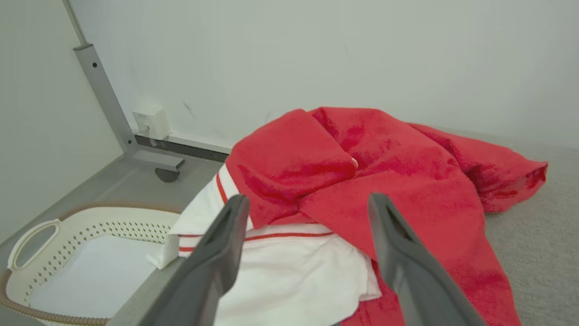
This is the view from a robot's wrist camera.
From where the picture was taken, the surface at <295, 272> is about 19.9 centimetres away.
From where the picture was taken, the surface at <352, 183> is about 22.2 centimetres away.
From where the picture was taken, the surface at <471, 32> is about 49.6 centimetres away.
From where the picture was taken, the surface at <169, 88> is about 84.8 centimetres away.
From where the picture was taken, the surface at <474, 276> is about 15.8 centimetres away.
